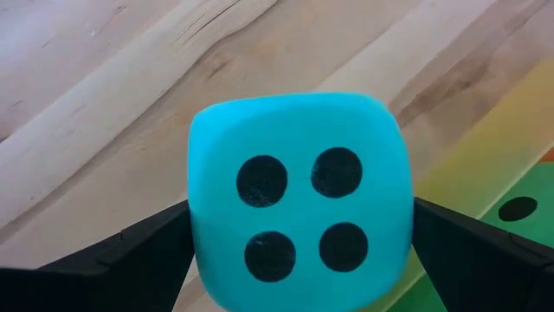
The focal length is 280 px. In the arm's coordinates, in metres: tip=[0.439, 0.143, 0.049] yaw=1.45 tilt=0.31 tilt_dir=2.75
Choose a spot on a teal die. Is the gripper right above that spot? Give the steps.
Teal die: at (298, 201)
Spot straight below the gripper: (305, 207)
Offset right in the image ≈ -0.005 m
Offset up in the image ≈ 0.005 m
Image right, in the arm's axes = (cos(yaw), sin(yaw)) = (cos(1.45), sin(1.45)) = (0.121, 0.993)
Image up, in the arm's axes = (-sin(yaw), cos(yaw)) = (-0.993, 0.121)
Move = offset right · image right + offset up · image up = -0.005 · (0.121, 0.993) + 0.005 · (-0.993, 0.121) = (-0.006, -0.004) m
Target = tip + move = (0.439, 0.143) + (-0.006, -0.004) = (0.433, 0.139) m
Length of the move = √((-0.006)² + (-0.004)²) = 0.007 m
Lined up (within 0.02 m)? 0.007 < 0.02, so yes
